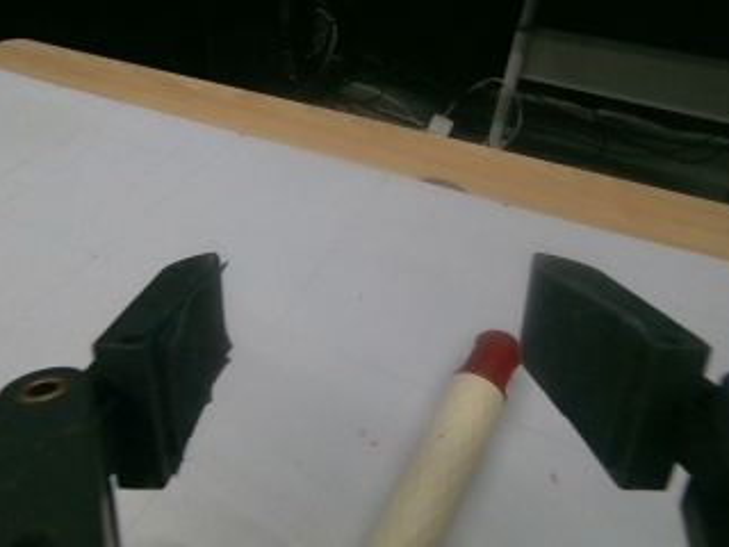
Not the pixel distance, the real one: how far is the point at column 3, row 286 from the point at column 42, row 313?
35 mm

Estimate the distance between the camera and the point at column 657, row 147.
1722 mm

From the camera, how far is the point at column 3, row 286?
254 mm

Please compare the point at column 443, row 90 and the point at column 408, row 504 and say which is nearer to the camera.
The point at column 408, row 504

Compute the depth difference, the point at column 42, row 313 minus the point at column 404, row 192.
-85 mm

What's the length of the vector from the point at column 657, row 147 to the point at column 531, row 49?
618 mm

